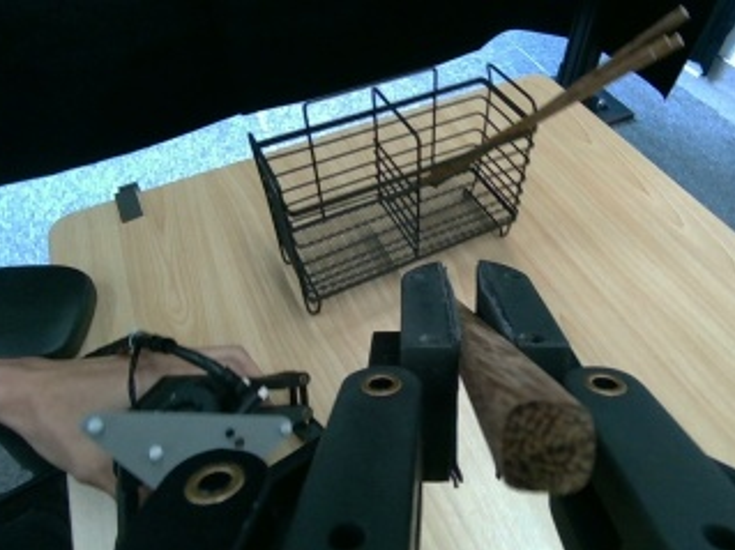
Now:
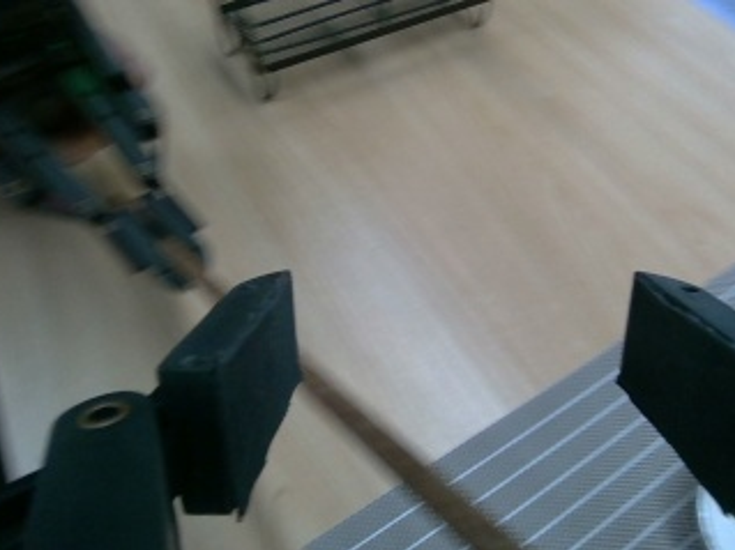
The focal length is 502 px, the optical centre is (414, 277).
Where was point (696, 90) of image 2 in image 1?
[703, 310]
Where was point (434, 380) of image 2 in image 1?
out of view
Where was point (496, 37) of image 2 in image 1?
[520, 247]
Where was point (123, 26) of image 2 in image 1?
[207, 231]
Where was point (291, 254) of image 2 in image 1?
hidden
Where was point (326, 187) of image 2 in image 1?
hidden
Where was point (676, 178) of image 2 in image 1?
[674, 411]
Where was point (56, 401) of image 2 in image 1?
out of view
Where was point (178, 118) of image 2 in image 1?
[244, 328]
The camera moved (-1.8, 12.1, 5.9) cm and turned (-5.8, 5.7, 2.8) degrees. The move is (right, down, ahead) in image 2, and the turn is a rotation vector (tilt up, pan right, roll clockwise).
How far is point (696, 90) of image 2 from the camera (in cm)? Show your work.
Match in image 1: (703, 310)
Lens distortion: small
Corrected for the turn = (703, 310) rotated by (5.8, -5.7, -2.8) degrees = (640, 246)
Disparity in y = 246 - 90 = 156 px
Pixels from centre = 246 - 277 = -31 px
Depth = (focal length * move down - pixels from centre * move ahead) / disparity = (502 * 12.1 - (-31) * 5.9) / 156 = (6074.2 - (-182.9)) / 156 = 6257.1 / 156 = 40.1 cm
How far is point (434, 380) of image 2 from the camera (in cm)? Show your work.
Match in image 1: out of view, so can't triangulate
Estimated depth ~ 25.7 cm
